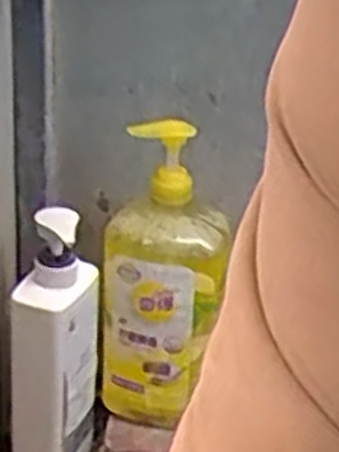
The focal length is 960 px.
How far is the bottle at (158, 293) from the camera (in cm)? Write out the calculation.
Endpoints: (184, 119), (131, 422)
True span ≈ 26.9 cm
Span in pixels = √((184 − 131)² + (422 − 119)²) = 308 px
Distance = focal length × true span ÷ span in pixels = 960 × 26.9 ÷ 308 = 83.8 cm
